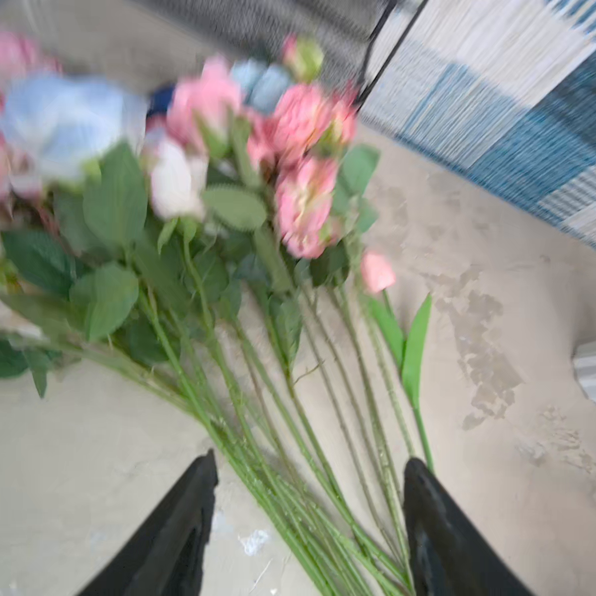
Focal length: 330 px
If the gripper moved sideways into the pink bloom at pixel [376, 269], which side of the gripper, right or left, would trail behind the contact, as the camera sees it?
left
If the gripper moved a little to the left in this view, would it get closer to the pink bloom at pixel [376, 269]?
no
